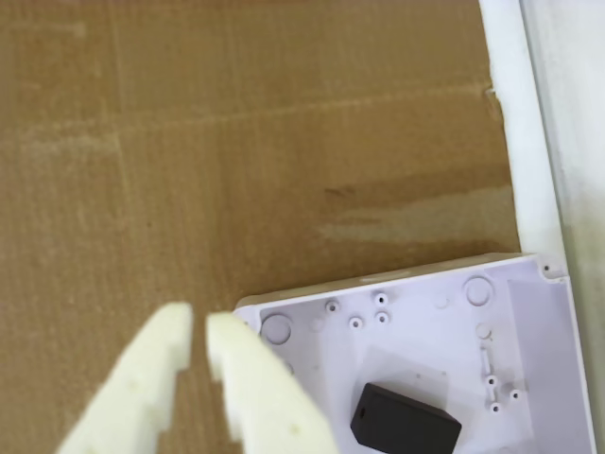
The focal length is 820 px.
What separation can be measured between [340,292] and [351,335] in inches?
1.12

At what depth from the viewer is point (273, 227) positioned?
315 millimetres

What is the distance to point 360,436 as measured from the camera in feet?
0.946

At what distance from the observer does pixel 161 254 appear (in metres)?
0.309

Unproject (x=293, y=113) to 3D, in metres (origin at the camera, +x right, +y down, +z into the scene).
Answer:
(-0.003, -0.042, 0.321)

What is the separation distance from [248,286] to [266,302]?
0.095ft

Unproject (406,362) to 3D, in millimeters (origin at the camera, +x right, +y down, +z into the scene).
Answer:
(40, 56, 307)

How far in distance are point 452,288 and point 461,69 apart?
0.293ft

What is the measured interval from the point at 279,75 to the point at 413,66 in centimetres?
5.4

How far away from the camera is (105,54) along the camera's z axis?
31.7cm

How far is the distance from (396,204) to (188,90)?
0.308 feet

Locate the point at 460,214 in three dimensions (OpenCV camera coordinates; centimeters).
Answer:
(6.3, -0.1, 32.0)

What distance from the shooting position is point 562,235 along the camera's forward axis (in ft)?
1.043

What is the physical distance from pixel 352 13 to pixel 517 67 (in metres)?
0.071

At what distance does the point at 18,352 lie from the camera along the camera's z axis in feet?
0.979

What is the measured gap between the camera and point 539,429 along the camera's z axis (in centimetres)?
30.3

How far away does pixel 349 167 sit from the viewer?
320 mm

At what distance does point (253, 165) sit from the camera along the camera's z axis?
317mm
